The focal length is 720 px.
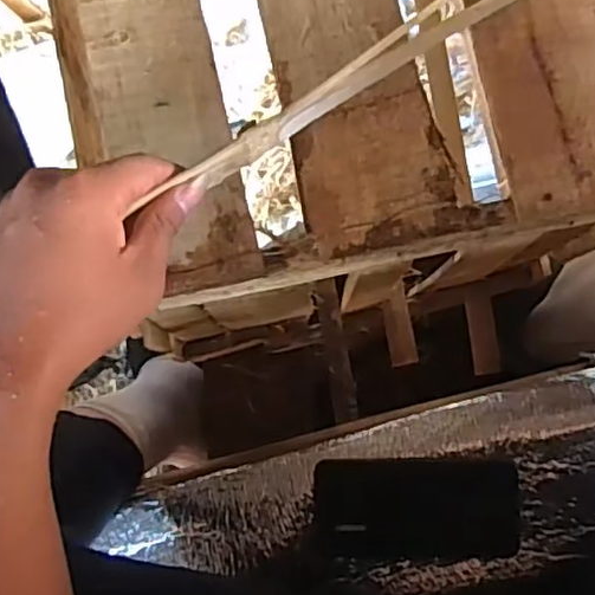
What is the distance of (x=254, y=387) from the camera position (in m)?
0.729

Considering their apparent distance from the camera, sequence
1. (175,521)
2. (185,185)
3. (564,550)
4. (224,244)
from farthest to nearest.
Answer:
(175,521) > (564,550) > (224,244) > (185,185)

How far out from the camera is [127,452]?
2.004ft

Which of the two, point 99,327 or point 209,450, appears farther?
point 209,450

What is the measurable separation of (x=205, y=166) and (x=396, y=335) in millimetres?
367

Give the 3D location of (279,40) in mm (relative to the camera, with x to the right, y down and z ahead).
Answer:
(-11, -158, 444)

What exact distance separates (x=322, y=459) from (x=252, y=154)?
0.961 ft

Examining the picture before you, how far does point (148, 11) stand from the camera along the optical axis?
1.469 ft

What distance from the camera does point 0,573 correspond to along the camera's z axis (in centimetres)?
31.0

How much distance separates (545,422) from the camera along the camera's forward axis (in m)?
0.548

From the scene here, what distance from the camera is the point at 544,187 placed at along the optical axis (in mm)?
404

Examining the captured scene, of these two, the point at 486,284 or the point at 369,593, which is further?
the point at 486,284

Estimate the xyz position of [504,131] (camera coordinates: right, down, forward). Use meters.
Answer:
(0.120, -0.096, 0.413)

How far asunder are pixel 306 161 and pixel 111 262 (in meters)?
0.149

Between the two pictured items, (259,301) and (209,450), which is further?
(209,450)

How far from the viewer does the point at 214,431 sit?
745mm

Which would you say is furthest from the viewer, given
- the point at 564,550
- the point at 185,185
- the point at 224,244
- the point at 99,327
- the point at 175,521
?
the point at 175,521

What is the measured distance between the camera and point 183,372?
74.2cm

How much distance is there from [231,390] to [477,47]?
437 mm

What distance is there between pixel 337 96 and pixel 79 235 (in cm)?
15.6

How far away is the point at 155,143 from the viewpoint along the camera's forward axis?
432 mm

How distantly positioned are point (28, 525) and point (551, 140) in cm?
34.0

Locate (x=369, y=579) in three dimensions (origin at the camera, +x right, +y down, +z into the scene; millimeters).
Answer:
(58, 226, 566)
